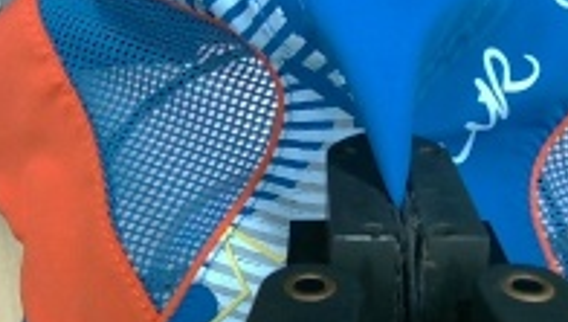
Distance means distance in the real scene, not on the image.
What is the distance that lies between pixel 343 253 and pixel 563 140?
7.9 cm

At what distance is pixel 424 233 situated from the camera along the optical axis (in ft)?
0.261

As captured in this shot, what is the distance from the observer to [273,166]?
0.128m

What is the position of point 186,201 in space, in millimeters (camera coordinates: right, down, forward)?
(-21, 9, 139)

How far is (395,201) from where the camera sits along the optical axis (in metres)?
0.089

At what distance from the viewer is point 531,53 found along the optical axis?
0.128 meters

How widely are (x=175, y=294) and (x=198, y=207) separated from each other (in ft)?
0.067

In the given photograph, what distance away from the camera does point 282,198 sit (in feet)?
0.420

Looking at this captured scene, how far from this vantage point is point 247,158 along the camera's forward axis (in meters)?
0.130

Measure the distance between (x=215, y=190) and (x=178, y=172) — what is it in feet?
0.033

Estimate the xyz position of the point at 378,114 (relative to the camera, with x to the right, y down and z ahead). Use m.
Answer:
(0.014, -0.007, 0.094)

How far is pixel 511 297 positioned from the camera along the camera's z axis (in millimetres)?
68

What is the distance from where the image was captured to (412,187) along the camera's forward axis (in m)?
0.092

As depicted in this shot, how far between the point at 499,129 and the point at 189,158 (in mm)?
67

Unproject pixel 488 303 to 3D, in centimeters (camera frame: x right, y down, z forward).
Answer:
(2.2, 1.5, 6.8)

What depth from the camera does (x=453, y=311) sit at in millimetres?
79
